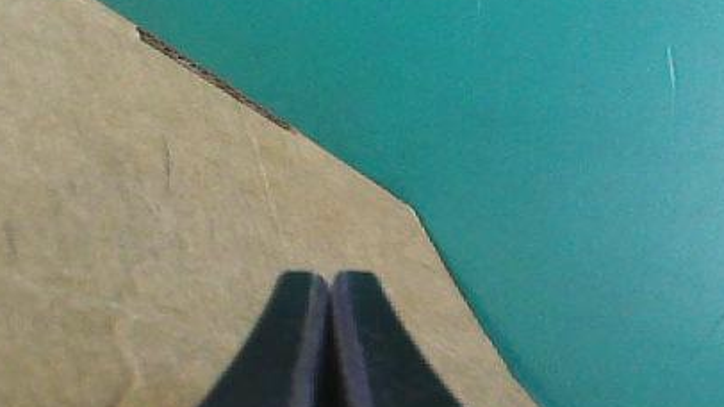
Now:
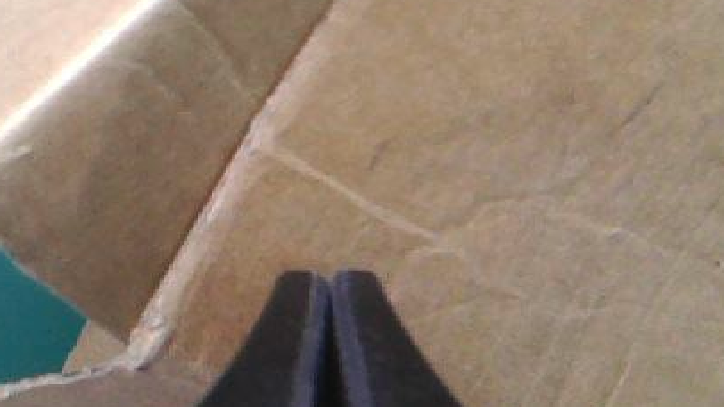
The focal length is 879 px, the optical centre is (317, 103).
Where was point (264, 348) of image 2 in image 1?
on the gripper
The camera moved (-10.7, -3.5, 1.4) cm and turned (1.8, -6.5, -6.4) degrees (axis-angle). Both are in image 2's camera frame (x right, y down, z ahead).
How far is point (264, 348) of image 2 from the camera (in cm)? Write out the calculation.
Match in image 1: it moves with the camera, so can't triangulate
Depth by eye ~ 9.5 cm
